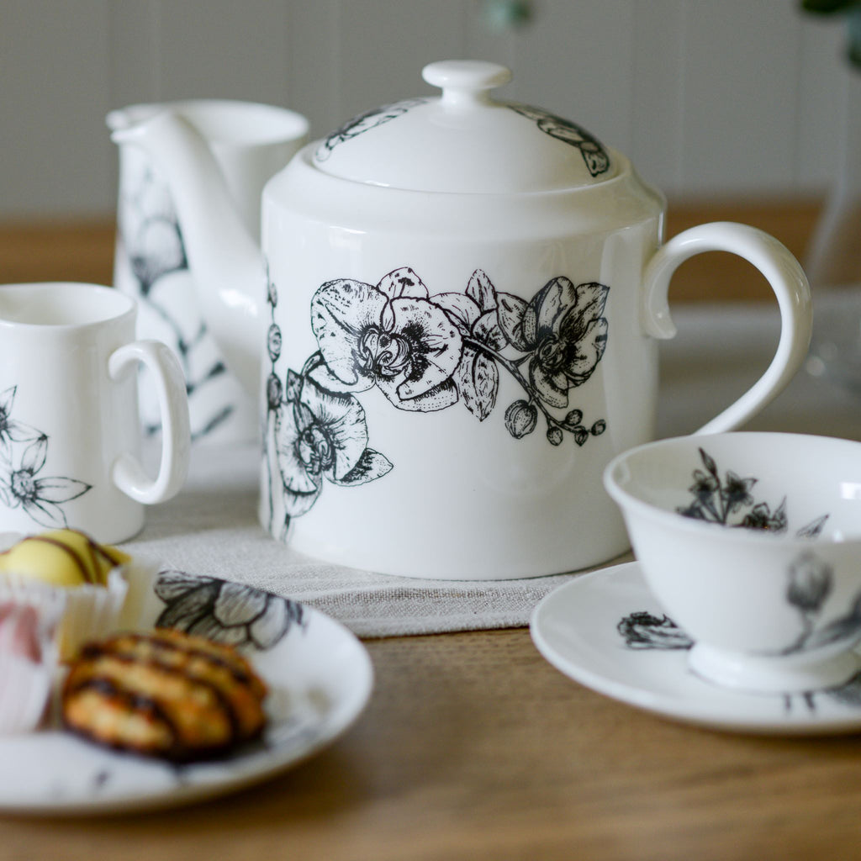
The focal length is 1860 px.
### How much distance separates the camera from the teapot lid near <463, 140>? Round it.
0.62 m

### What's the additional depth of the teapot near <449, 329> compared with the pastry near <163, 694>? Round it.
0.12 m

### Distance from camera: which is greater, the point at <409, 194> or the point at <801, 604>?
the point at <409, 194>

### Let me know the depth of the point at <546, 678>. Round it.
0.57 m

